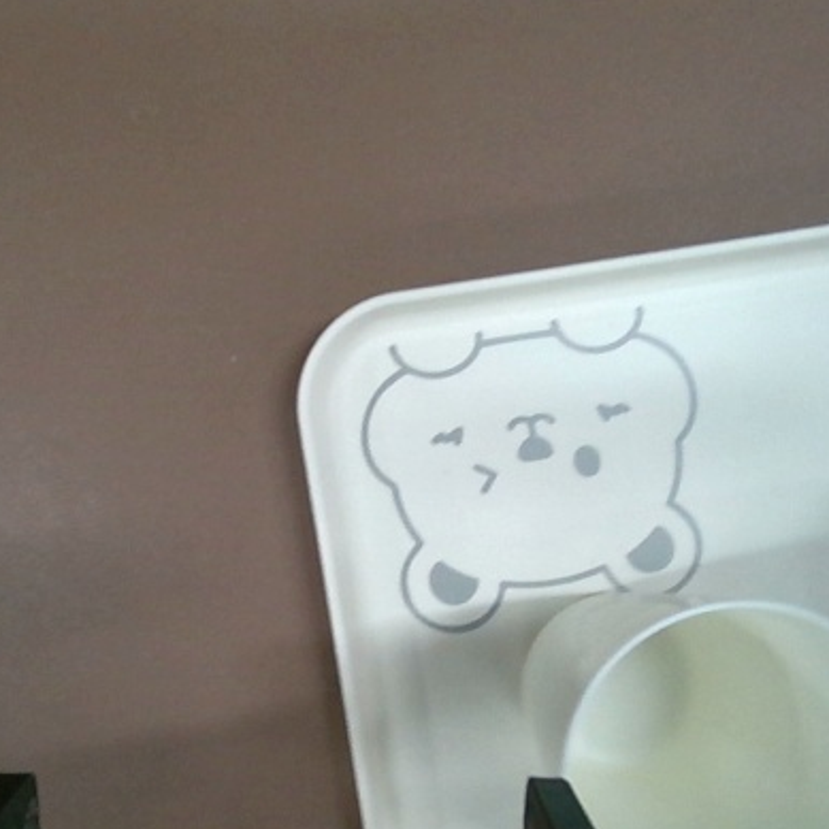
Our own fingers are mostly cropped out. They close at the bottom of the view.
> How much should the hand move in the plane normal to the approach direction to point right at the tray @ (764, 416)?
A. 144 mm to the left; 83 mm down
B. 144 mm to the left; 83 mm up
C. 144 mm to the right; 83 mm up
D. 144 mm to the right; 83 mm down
C
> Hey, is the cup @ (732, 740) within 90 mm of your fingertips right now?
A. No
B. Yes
A
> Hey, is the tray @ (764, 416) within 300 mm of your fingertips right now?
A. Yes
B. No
A
